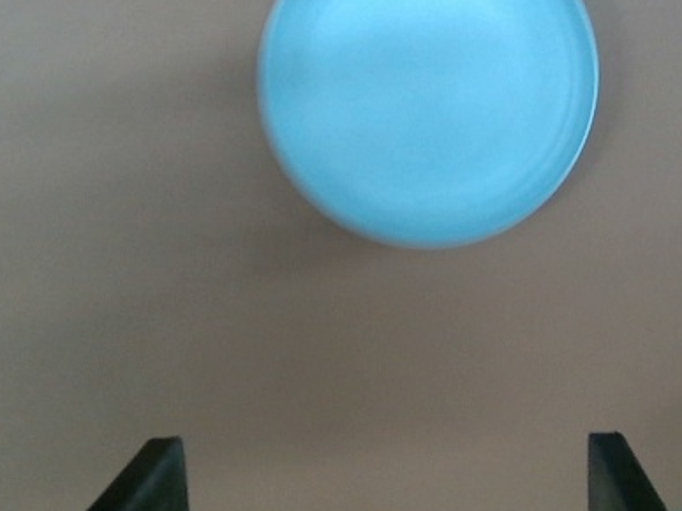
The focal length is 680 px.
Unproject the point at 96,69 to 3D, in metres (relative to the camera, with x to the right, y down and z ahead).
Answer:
(-0.153, -0.118, 0.443)

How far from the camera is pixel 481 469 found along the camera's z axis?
0.52m

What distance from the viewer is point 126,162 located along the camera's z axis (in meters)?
0.47

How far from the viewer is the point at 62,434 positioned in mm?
560

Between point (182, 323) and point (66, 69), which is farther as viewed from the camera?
point (182, 323)

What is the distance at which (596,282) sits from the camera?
0.45 metres

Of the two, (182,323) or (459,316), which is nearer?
(459,316)

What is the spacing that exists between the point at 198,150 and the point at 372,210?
4.72 inches

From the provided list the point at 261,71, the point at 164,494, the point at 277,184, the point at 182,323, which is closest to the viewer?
the point at 164,494

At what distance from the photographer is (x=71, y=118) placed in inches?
18.05

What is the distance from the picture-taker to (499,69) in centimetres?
39.7

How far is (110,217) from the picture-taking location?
1.581ft

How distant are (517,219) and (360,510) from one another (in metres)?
0.27

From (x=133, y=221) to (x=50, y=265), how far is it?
0.07m

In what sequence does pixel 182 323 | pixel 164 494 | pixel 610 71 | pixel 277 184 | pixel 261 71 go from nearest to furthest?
pixel 164 494
pixel 610 71
pixel 261 71
pixel 277 184
pixel 182 323

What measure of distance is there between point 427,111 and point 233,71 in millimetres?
124

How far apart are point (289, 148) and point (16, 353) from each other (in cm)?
26.6

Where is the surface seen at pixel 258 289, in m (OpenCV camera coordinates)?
(-0.056, 0.023, 0.486)

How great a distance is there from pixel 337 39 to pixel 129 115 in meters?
0.14

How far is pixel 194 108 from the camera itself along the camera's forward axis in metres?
0.44

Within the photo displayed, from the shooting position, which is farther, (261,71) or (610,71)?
(261,71)

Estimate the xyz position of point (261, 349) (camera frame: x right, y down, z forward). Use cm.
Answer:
(-5.5, 6.6, 50.4)

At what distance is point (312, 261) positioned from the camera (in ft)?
1.55
